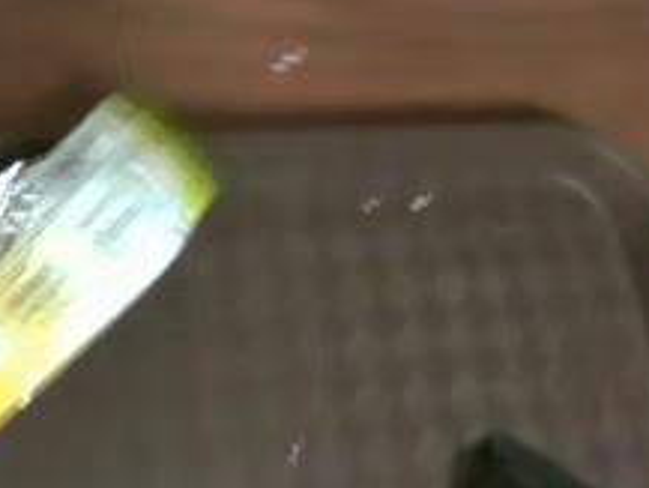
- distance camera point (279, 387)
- around 323 millimeters
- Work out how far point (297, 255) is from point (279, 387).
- around 45 millimeters
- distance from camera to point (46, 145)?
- around 311 millimeters
